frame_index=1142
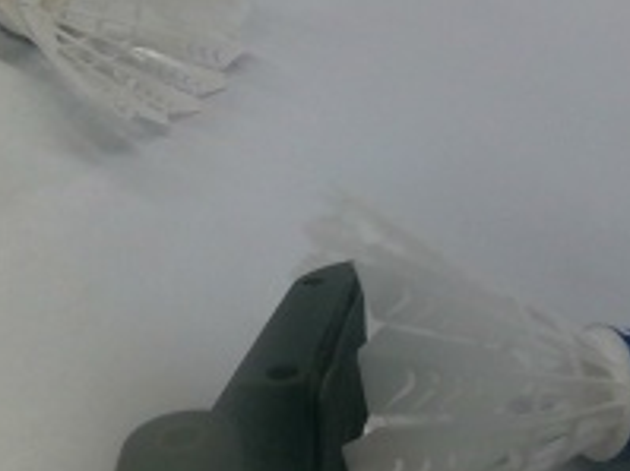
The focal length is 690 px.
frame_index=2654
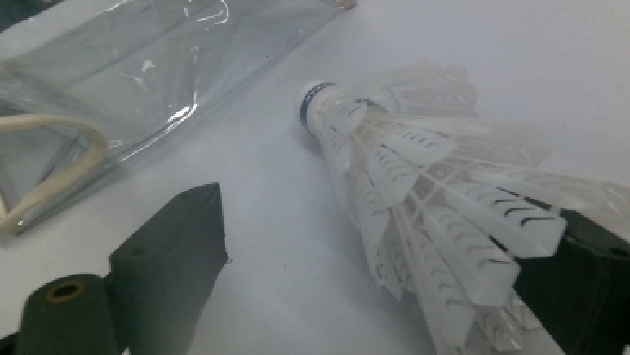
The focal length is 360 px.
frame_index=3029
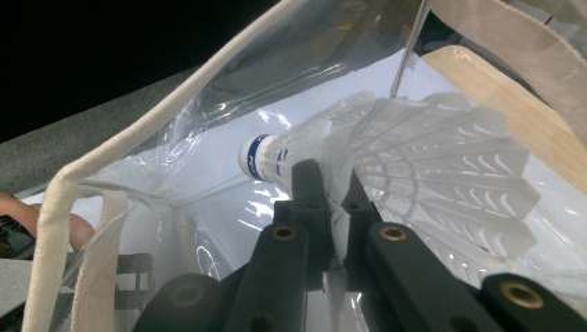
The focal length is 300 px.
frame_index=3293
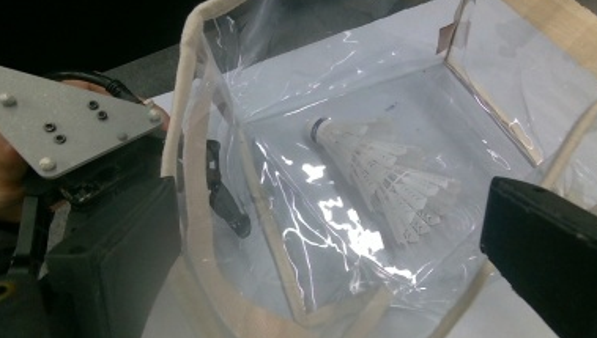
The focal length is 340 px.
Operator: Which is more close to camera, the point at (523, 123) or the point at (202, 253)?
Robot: the point at (202, 253)
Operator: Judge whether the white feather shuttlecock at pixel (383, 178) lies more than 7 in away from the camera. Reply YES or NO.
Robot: YES
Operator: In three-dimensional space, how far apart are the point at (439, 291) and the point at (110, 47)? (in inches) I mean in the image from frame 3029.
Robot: 51.6 in
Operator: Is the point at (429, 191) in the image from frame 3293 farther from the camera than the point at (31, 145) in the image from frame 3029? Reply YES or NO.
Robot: NO
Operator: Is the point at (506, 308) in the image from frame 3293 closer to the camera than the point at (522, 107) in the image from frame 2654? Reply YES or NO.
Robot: NO
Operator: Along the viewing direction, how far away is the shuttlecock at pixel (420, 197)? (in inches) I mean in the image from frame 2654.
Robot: 3.1 in
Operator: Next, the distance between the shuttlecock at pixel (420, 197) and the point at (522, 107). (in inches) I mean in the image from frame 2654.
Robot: 4.5 in
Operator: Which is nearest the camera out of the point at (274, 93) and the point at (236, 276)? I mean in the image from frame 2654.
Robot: the point at (236, 276)
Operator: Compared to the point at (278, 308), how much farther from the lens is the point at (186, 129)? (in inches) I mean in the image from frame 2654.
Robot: 2.8 in
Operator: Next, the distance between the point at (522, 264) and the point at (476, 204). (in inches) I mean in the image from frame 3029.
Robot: 6.4 in
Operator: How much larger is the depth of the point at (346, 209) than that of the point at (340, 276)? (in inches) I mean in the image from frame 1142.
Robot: 3.2 in
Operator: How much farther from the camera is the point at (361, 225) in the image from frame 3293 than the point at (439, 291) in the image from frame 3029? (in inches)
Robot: 9.2 in
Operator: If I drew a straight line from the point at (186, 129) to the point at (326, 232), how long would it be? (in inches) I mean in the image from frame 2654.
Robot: 4.2 in
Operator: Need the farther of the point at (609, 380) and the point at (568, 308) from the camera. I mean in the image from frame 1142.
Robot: the point at (568, 308)
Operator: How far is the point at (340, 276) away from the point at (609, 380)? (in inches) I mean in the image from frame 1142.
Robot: 1.8 in
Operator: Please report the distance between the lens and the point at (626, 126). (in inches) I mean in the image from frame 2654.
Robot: 5.6 in
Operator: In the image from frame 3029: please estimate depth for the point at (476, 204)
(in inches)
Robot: 5.8 in
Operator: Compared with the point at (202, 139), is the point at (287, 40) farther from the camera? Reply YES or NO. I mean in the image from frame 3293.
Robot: YES
